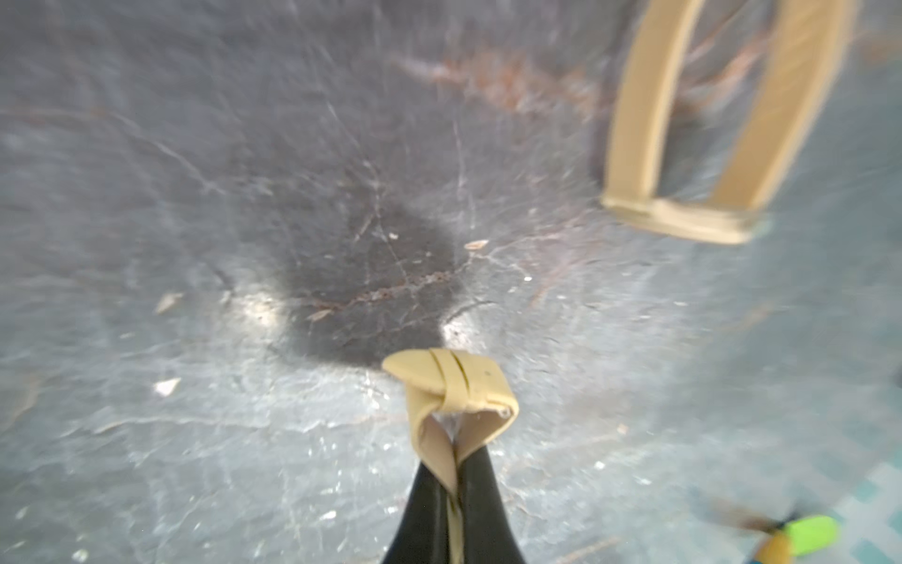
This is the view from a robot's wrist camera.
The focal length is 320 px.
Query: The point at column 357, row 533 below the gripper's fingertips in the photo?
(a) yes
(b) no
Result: (a)
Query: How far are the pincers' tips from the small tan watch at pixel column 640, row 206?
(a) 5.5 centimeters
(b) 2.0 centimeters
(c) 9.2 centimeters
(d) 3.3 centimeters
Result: (c)
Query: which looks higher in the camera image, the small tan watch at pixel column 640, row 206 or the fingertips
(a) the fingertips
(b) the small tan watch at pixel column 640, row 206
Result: (b)
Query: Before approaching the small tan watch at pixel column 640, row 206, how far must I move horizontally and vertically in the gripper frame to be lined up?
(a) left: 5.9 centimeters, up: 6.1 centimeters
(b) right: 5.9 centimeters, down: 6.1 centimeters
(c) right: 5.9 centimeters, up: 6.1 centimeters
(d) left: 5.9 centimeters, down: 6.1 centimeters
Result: (c)
